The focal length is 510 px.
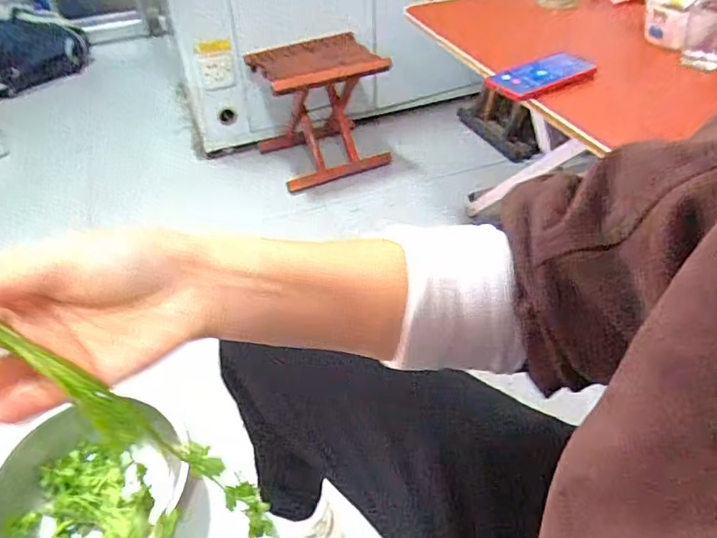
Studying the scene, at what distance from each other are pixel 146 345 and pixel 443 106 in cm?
157.7

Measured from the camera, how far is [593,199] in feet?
0.86

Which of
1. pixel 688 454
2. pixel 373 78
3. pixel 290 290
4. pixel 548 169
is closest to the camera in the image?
pixel 688 454

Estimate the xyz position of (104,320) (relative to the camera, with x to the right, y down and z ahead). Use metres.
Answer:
(-0.116, 0.023, 0.227)

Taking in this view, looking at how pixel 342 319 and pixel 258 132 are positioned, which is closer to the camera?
pixel 342 319

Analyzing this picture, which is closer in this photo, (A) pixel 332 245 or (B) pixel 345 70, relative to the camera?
(A) pixel 332 245

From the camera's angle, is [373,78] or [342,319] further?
[373,78]

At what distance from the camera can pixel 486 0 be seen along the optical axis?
1.04 meters

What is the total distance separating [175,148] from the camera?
1522 mm

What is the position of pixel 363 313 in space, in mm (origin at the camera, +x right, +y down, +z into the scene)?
(2, 24, 271)

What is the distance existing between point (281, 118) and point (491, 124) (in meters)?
0.62

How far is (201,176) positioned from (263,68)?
0.37 metres

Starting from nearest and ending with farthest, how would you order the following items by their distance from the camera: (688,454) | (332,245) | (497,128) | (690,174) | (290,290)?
(688,454)
(690,174)
(290,290)
(332,245)
(497,128)

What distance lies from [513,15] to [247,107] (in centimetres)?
70.9

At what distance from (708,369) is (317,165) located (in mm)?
1298

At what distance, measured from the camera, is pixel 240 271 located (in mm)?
248

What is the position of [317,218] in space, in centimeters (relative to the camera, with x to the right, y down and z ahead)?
(-10.5, -12.8, 129.2)

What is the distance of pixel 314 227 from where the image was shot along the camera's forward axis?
1.28 m

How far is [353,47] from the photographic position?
1.29 m

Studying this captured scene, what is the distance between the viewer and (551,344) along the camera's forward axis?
0.931ft

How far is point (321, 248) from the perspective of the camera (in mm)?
277

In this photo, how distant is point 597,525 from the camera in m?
0.18

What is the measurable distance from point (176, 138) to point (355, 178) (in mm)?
590
